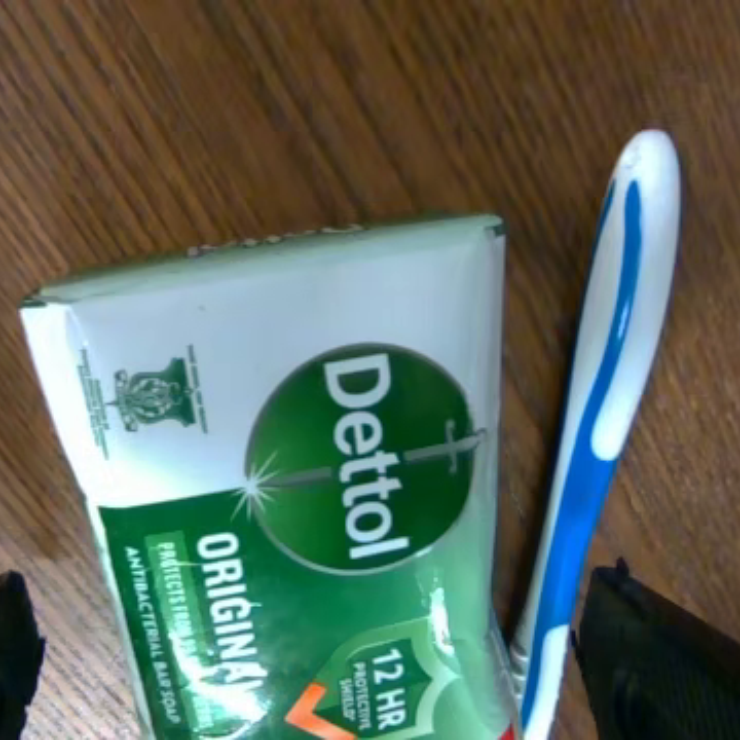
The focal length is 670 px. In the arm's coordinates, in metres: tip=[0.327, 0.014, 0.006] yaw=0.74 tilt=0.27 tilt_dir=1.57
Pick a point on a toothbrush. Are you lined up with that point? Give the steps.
Toothbrush: at (625, 305)
Where the gripper would land: (308, 608)
Gap right in the image ≈ 0.049 m
Gap up in the image ≈ 0.042 m
Image right, in the arm's axes = (cos(yaw), sin(yaw)) = (cos(0.74), sin(0.74)) = (0.738, 0.674)
Image up, in the arm's axes = (-sin(yaw), cos(yaw)) = (-0.674, 0.738)
Move = gap right × image right + gap up × image up = 0.049 × (0.738, 0.674) + 0.042 × (-0.674, 0.738) = (0.008, 0.064) m
New position = tip + move = (0.327, 0.014) + (0.008, 0.064) = (0.335, 0.078) m
Distance to move = √(0.008² + 0.064²) = 0.064 m
Lined up (within 0.02 m)? 0.064 ≥ 0.02, so no
